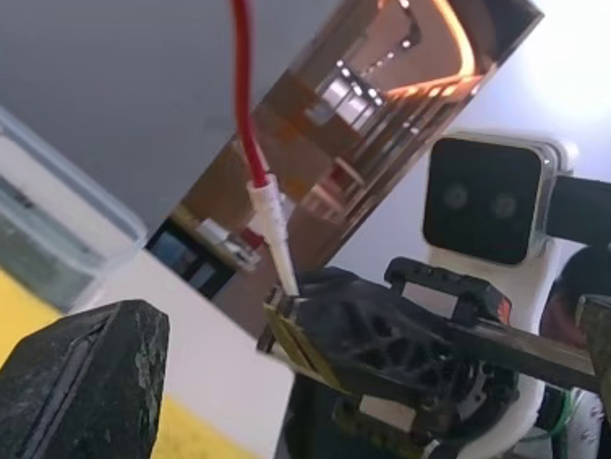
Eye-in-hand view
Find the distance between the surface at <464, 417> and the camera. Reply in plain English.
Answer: In camera coordinates, the surface at <464, 417> has a depth of 187mm.
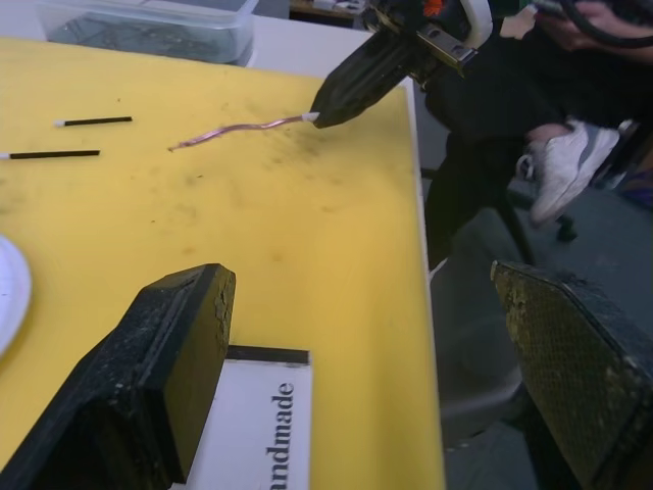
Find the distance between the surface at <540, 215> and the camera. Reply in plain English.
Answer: In camera coordinates, the surface at <540, 215> has a depth of 819mm.
